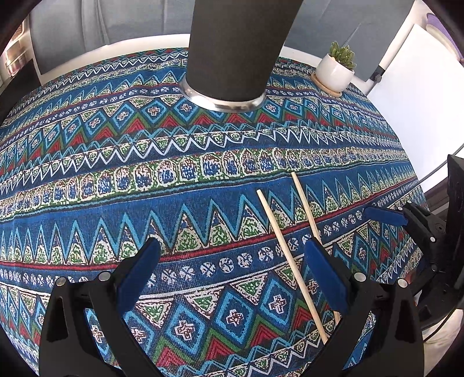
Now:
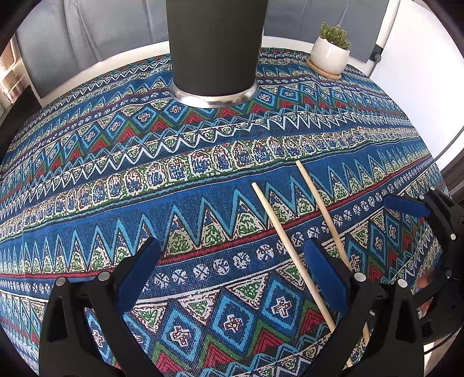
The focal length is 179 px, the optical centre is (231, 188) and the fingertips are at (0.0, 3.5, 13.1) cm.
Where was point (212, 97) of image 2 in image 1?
[222, 101]
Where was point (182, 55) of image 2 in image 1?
[199, 56]
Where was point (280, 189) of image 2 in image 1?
[281, 197]
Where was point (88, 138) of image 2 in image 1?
[92, 124]
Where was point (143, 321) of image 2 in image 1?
[148, 316]
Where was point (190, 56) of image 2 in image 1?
[207, 58]
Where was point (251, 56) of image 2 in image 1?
[267, 68]
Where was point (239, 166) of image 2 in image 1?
[246, 172]
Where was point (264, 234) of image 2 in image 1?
[266, 237]
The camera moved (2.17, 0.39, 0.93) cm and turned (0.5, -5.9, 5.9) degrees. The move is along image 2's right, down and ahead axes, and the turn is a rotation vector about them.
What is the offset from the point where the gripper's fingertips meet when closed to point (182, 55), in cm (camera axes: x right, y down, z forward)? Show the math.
Match in image 1: (199, 56)
Lens distortion: too large to triangulate
Estimated depth ≈ 14.0 cm
Right of the camera ≈ -5.0 cm
Down from the camera ≈ -13.5 cm
Offset = (right, down, depth) - fingertips = (-5.0, -13.5, 14.0) - (0.0, 3.5, 13.1) = (-5.0, -17.0, 0.9) cm
Is that point where the fingertips would close? no
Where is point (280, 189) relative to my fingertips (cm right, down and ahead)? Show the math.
Match in image 1: (281, 197)
Lens distortion: small
With the camera's turn undone = (281, 197) rotated by (-0.5, 5.9, -5.9) degrees = (302, 193)
Disparity in x = 302 - 280 = 22 px
Pixels from centre = 302 - 231 = 71 px
Depth = (focal length · move right - pixels from centre · move ahead) / disparity = (179 · 2.17 - 71 · 0.93) / 22 = (388.43 - 66.03) / 22 = 322.4 / 22 = 14.7 cm
Right of the camera ≈ 4.2 cm
Down from the camera ≈ 0.0 cm
Offset = (right, down, depth) - fingertips = (4.2, 0.0, 14.7) - (0.0, 3.5, 13.1) = (4.2, -3.5, 1.6) cm
Is that point where the fingertips would close? no
